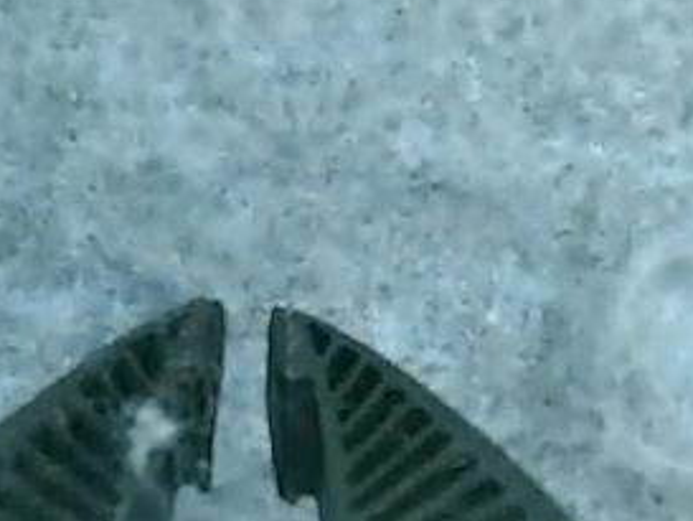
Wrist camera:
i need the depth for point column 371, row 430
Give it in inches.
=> 4.2 inches.
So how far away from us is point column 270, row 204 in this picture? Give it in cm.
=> 13.8 centimetres.
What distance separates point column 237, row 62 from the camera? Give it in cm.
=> 13.8 centimetres.
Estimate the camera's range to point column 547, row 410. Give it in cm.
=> 13.8 centimetres.
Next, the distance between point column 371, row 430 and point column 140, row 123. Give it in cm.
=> 5.3 centimetres.
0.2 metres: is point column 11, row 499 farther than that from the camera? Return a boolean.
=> False
